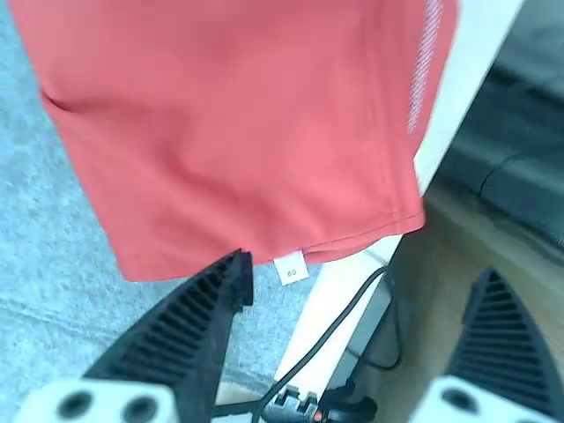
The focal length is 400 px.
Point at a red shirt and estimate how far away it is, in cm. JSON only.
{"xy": [238, 115], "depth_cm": 21.0}
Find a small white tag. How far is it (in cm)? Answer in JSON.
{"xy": [290, 266], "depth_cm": 23.6}
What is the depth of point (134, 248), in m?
0.226
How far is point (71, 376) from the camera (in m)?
0.283
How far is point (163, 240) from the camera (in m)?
0.223
